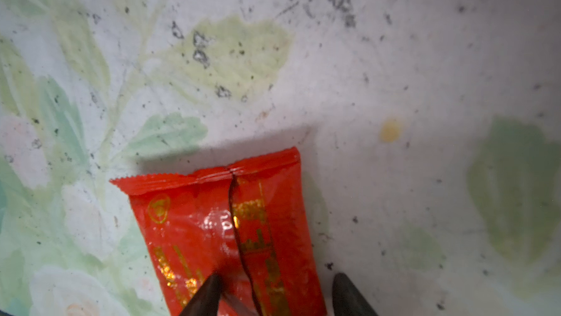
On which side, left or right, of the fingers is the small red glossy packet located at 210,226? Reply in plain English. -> Measured against the claw, the small red glossy packet located at 210,226 lies left.
